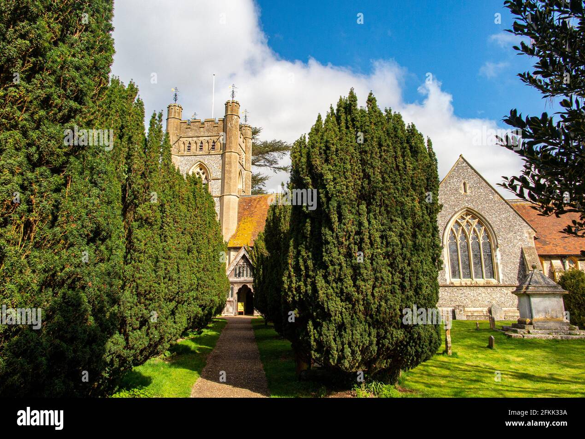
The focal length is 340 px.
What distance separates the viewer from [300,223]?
8258 millimetres

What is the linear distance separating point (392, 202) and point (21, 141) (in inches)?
255

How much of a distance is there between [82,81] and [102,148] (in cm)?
97

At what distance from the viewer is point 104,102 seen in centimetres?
571

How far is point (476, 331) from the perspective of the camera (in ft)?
53.4

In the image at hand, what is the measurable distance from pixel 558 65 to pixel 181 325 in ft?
32.0

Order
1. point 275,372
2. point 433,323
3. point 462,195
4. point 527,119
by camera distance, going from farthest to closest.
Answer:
point 462,195
point 275,372
point 433,323
point 527,119

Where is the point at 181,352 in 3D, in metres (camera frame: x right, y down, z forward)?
(-4.21, 5.05, 12.99)

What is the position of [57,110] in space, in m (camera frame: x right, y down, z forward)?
(-3.14, -1.46, 4.57)

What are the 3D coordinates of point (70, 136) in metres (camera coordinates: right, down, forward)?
(-3.03, -1.14, 4.68)

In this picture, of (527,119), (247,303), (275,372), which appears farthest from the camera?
(247,303)

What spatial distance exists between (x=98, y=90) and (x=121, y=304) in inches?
159

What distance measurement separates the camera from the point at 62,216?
451 cm

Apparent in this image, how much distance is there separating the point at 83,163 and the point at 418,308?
21.8 ft

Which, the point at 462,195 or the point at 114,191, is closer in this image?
the point at 114,191

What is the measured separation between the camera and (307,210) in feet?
26.1

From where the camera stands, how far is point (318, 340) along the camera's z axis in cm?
703

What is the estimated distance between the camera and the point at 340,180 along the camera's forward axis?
24.9 feet

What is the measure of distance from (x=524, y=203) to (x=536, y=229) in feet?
13.5

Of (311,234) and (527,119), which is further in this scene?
(311,234)

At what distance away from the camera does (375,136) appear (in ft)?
26.2

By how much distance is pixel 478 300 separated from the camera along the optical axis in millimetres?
22656
